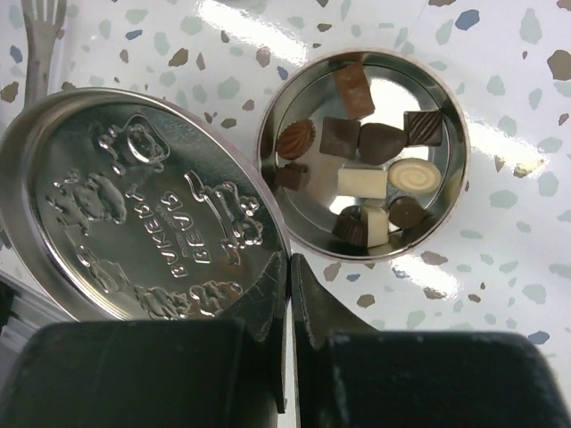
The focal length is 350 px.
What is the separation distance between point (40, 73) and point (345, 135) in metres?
0.292

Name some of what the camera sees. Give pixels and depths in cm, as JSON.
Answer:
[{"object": "lid", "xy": [135, 205], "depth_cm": 15.6}, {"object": "tin", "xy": [451, 178], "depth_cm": 24.0}]

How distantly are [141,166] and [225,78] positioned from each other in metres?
0.171

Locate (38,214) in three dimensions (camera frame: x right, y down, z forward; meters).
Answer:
(-0.123, -0.002, 0.167)

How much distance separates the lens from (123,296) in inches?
7.21

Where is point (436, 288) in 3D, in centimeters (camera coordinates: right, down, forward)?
(12.0, 5.8, 29.2)

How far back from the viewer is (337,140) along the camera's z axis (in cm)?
25.4

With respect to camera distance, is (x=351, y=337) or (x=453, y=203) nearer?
(x=351, y=337)

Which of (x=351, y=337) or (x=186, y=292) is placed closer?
(x=351, y=337)

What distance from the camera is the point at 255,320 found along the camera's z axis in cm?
7.8

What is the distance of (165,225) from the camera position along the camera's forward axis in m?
0.157

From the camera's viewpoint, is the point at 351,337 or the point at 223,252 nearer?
the point at 351,337

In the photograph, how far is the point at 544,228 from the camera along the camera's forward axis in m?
0.263

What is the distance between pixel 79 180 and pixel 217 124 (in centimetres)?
16.0

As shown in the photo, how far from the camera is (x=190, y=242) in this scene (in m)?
0.159

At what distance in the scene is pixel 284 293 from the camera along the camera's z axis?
0.325 feet

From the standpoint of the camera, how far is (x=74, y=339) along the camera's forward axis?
0.033 meters

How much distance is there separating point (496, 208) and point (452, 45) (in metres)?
0.124
